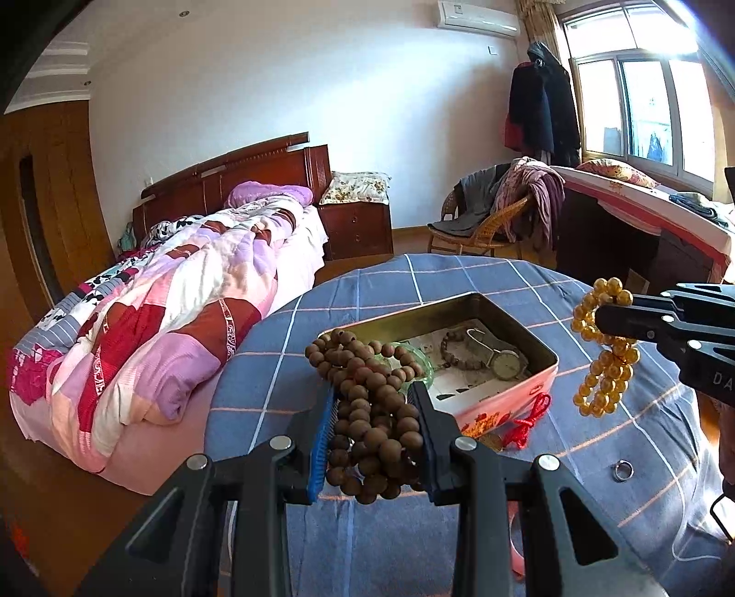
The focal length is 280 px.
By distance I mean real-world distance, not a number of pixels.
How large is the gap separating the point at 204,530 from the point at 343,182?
2.193 meters

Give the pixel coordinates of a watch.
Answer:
(508, 363)

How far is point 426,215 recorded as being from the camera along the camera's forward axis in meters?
2.409

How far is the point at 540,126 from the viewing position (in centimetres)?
139.9

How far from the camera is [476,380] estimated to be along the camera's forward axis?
0.266 metres

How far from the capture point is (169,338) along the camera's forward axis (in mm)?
461

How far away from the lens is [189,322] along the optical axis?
56.1cm

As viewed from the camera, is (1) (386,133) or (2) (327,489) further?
(1) (386,133)

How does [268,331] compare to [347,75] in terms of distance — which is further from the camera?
[347,75]

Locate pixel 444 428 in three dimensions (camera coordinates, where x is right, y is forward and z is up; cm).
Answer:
(2.4, 8.4, -3.6)

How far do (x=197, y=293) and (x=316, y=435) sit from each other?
2.510 feet

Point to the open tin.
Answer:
(542, 363)

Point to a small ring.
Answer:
(621, 471)

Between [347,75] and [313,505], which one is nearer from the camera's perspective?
[313,505]

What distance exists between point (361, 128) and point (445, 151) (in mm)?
746

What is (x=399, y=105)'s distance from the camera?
1.859 m

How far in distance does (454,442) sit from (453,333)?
10.04 inches

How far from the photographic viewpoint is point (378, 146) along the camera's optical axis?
6.727 feet

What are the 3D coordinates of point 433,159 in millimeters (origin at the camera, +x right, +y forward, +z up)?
(542, 2125, 1357)

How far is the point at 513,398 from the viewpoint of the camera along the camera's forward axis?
0.199 meters

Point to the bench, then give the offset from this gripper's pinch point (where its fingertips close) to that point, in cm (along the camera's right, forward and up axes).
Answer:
(506, 285), offset (21.4, 27.8, 8.4)
